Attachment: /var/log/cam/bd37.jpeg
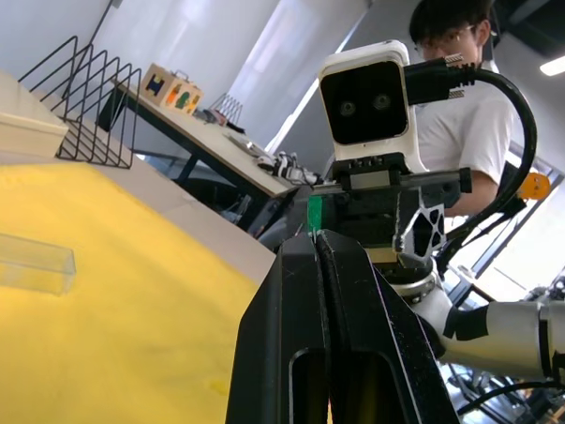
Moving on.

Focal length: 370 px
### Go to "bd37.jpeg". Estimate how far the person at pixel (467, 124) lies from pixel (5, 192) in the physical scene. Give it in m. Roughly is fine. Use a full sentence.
As the crow flies, pixel (5, 192) to the person at pixel (467, 124) is 0.96 metres.

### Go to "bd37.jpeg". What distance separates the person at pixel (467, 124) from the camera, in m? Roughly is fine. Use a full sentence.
The camera is separated from the person at pixel (467, 124) by 0.93 metres.

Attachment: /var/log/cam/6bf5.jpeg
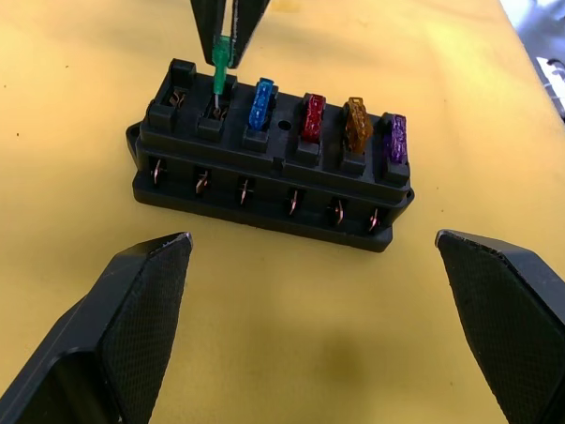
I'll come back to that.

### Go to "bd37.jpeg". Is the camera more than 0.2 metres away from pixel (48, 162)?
Yep

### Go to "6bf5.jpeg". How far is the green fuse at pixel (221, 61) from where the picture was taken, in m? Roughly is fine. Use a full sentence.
From the lens, the green fuse at pixel (221, 61) is about 0.11 metres away.

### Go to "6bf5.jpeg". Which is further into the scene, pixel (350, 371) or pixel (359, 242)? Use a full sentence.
Of the pair pixel (350, 371) and pixel (359, 242), the one farther out is pixel (359, 242).

